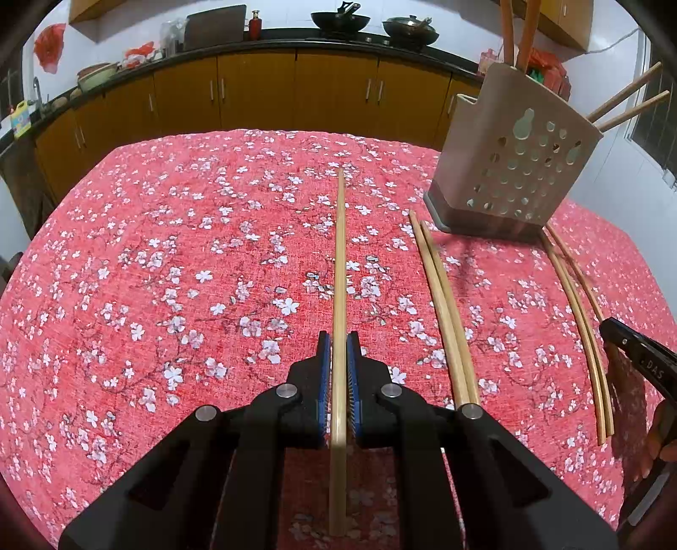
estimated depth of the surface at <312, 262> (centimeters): 16.3
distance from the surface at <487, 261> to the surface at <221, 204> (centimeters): 21.8
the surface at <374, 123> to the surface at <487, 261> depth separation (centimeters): 96.8
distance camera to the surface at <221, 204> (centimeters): 19.0
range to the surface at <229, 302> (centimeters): 13.7
